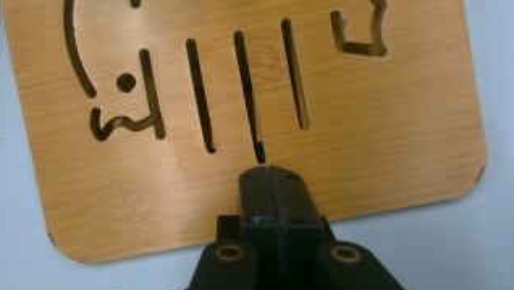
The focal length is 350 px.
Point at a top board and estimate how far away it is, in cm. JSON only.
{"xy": [198, 76], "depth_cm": 11.5}
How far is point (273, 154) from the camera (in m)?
0.109
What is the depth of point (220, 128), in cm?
11.2
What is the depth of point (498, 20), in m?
0.125
